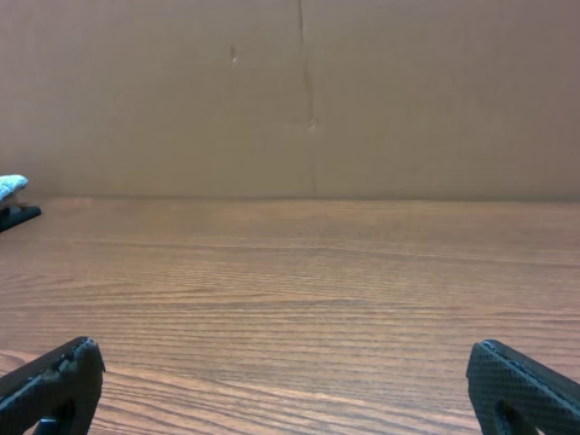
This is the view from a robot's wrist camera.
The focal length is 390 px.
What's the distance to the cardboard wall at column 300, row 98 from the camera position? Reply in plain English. Approximately 566 mm.
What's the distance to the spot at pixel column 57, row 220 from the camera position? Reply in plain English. Approximately 662 mm.
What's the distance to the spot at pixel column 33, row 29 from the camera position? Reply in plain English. Approximately 600 mm.
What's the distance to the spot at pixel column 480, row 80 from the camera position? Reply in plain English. Approximately 509 mm.
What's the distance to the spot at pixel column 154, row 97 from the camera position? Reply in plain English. Approximately 613 mm.
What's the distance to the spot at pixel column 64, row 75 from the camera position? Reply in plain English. Approximately 630 mm.
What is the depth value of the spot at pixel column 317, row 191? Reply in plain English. The spot at pixel column 317, row 191 sits about 641 mm away.
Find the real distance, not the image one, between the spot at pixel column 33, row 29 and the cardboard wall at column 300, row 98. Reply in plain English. Estimated: 435 mm.
